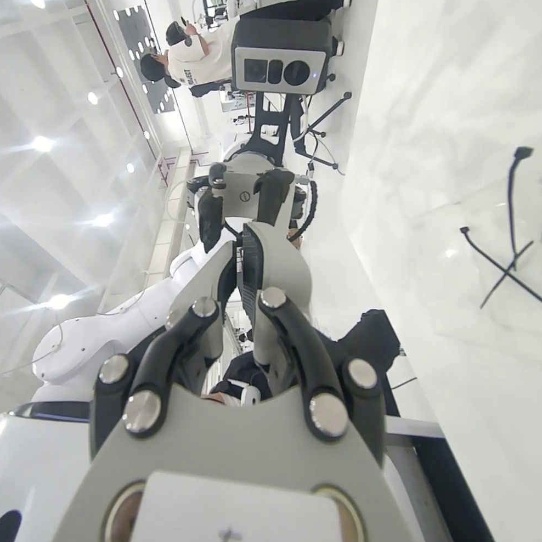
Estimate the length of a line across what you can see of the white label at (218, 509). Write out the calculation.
Actual span ≈ 3.7 cm
Opposite edges: (140, 509), (337, 509)
Span in pixels = 337 − 140 = 197 px
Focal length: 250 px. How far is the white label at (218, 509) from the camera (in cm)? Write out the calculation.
Depth = focal length × actual span / span in pixels = 250 × 3.7 / 197 = 4.7 cm
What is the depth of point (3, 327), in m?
3.32
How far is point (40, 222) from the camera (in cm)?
349.2
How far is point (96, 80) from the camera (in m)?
4.69
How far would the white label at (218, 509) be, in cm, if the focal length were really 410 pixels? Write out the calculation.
Depth = focal length × actual span / span in pixels = 410 × 3.7 / 197 = 7.7 cm
